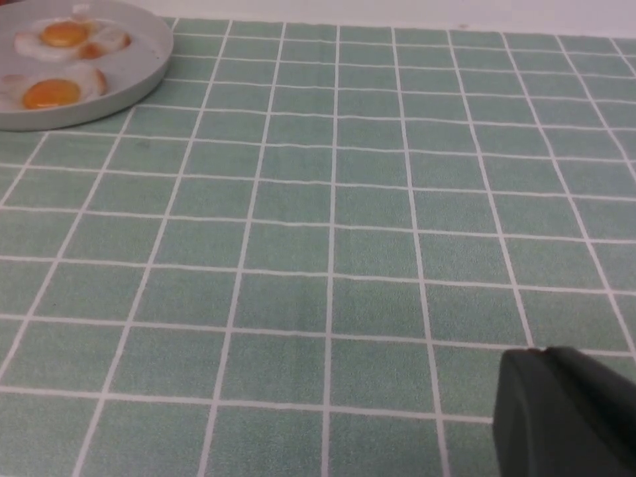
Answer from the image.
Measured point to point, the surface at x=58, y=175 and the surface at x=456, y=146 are 26.1 cm apart.
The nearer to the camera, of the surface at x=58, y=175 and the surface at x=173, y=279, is the surface at x=173, y=279.
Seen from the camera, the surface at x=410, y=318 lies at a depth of 30.0 cm.
